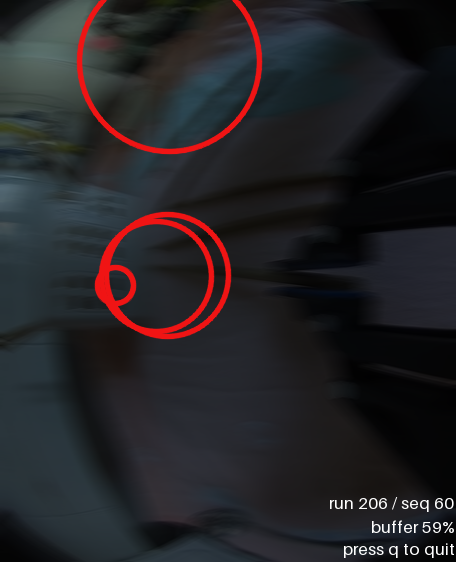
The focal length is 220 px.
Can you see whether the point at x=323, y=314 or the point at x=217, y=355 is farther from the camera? the point at x=217, y=355
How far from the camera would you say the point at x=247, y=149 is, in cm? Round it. 17 cm
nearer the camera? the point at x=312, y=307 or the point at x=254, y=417 the point at x=312, y=307
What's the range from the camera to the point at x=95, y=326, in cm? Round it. 21 cm
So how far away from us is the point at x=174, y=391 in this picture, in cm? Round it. 22 cm
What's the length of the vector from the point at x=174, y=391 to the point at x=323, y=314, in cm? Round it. 21 cm
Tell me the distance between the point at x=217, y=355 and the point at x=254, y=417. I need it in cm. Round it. 6 cm
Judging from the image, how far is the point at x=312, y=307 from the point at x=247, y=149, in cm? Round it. 15 cm
